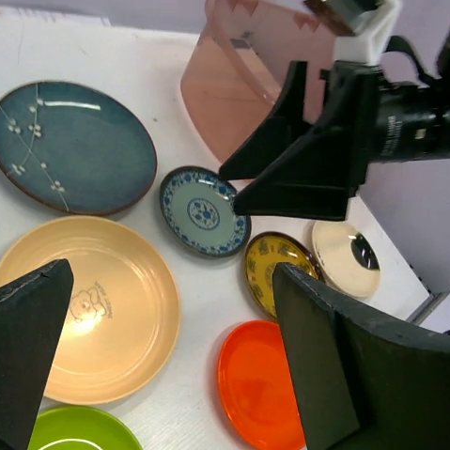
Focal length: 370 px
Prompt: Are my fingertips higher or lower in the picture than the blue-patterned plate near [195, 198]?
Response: Lower.

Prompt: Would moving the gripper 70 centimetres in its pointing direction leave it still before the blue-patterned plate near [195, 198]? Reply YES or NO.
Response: NO.

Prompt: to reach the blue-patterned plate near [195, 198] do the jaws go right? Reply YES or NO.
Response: YES.

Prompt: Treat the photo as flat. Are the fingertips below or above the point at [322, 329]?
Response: Above.

